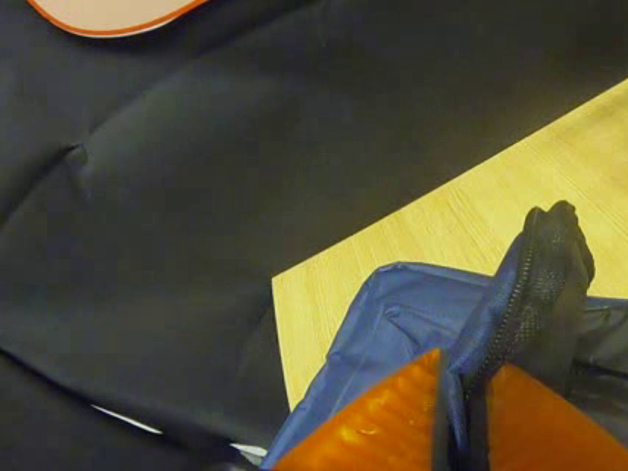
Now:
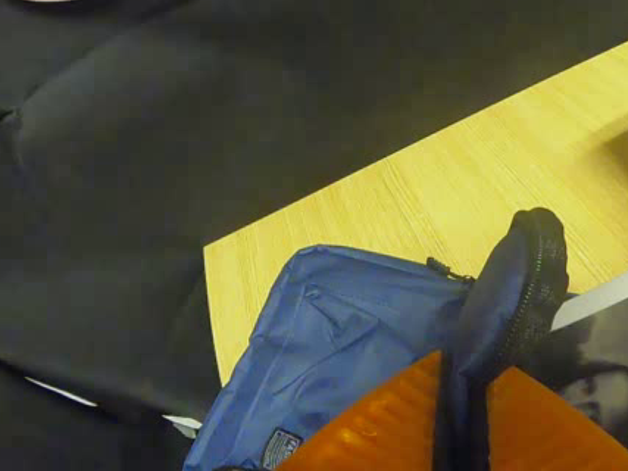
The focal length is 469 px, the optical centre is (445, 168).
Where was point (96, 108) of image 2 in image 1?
[159, 139]
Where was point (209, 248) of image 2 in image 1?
[277, 277]
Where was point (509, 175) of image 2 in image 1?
[573, 189]
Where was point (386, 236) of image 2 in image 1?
[454, 256]
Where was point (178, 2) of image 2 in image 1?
[235, 33]
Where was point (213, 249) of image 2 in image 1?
[282, 278]
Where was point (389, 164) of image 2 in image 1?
[455, 185]
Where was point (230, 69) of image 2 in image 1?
[291, 97]
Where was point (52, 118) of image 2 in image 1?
[114, 151]
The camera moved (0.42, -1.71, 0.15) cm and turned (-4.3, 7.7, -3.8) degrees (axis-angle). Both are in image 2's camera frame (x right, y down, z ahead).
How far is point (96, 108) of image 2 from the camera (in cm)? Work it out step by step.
In image 1: (159, 139)
Lens distortion: too large to triangulate
Depth by eye: about 38.7 cm
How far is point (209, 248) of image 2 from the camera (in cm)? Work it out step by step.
In image 1: (277, 277)
Lens distortion: too large to triangulate
Depth by eye: about 60.4 cm
